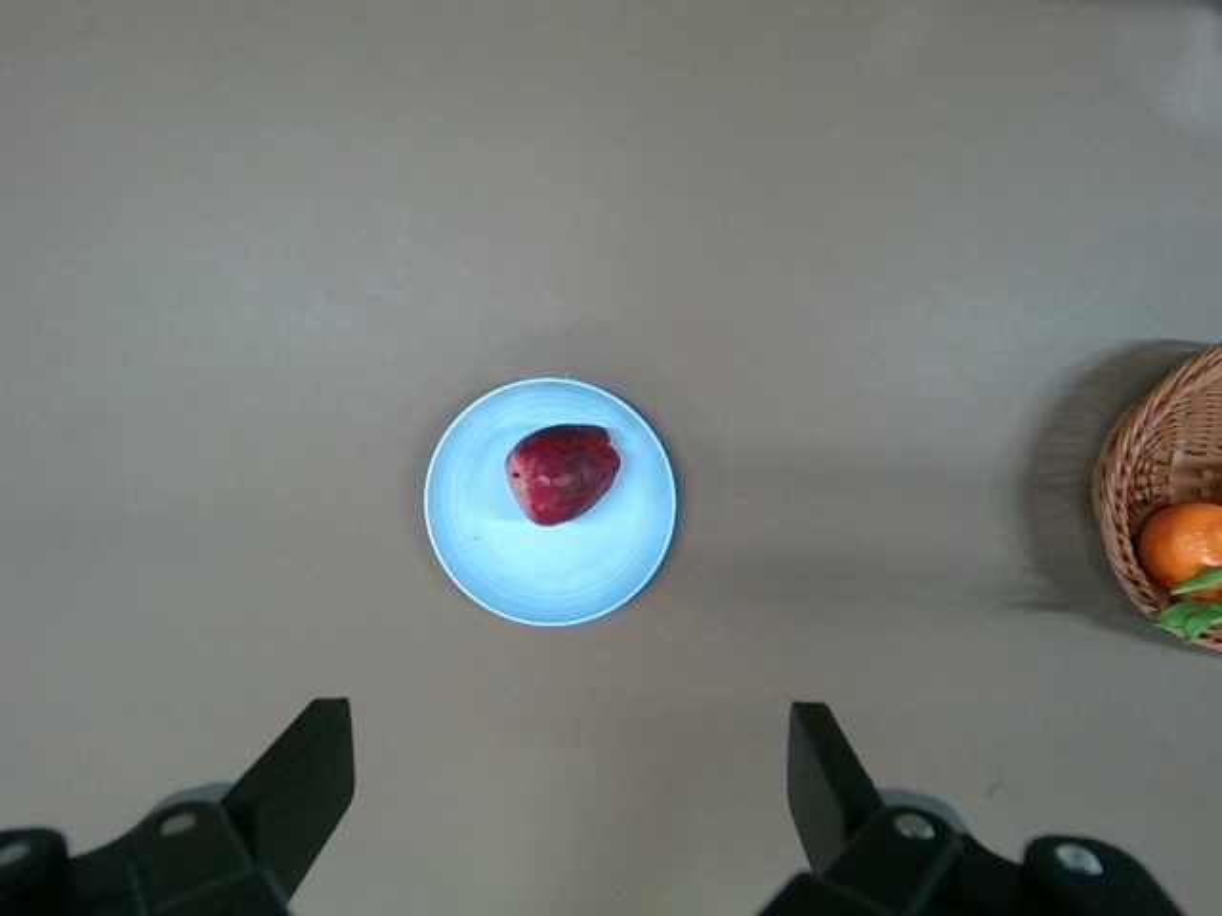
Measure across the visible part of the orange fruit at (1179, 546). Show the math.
Actual size ~ 6.0 cm
Opposite edges: (1179, 504), (1179, 582)
Size in the image = 582 - 504 = 78 px
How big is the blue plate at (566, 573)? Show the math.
Actual size ~ 20.0 cm
Opposite edges: (462, 590), (638, 414)
Size in the image = sqrt((638 - 462)**2 + (590 - 414)**2) = 249 px
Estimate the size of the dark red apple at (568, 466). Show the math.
Actual size ~ 8.2 cm
Opposite edges: (514, 494), (611, 446)
Size in the image = sqrt((611 - 514)**2 + (494 - 446)**2) = 108 px
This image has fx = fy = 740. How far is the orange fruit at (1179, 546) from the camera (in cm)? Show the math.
Depth = focal length * actual size / size in the image = 740 * 6.0 / 78 = 56.9 cm
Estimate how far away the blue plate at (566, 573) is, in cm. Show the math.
Depth = focal length * actual size / size in the image = 740 * 20.0 / 249 = 59.4 cm
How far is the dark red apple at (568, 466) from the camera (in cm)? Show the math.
Depth = focal length * actual size / size in the image = 740 * 8.2 / 108 = 56.2 cm
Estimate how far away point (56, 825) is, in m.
0.635
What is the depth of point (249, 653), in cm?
62.1
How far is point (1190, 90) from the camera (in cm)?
58.2
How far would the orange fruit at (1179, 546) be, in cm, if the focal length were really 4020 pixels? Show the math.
Depth = focal length * actual size / size in the image = 4020 * 6.0 / 78 = 309.2 cm
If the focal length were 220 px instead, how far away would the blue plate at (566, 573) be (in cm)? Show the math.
Depth = focal length * actual size / size in the image = 220 * 20.0 / 249 = 17.7 cm
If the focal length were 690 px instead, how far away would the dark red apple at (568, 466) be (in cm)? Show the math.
Depth = focal length * actual size / size in the image = 690 * 8.2 / 108 = 52.4 cm
